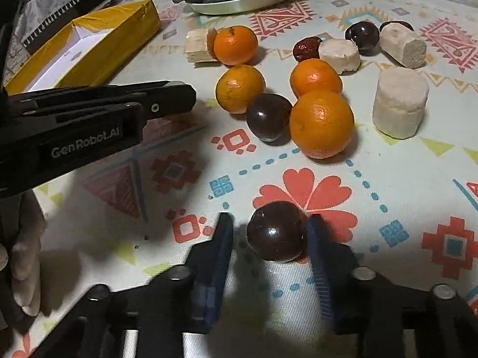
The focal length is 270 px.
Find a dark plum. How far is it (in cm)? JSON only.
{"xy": [277, 231], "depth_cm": 11.3}
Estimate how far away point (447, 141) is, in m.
0.148
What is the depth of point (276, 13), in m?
0.285
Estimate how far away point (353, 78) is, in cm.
19.5
